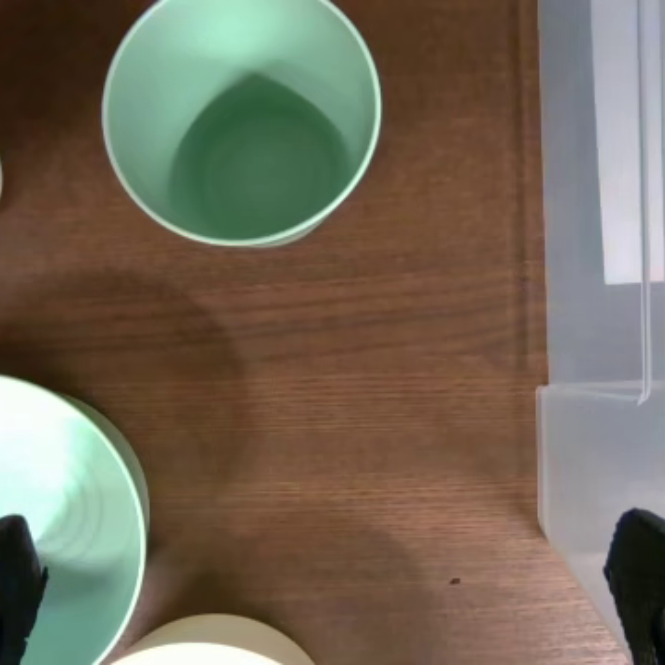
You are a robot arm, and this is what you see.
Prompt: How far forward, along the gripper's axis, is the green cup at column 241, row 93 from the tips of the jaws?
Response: 18 centimeters

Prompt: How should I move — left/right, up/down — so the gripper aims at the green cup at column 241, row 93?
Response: left 3 centimeters, then up 5 centimeters

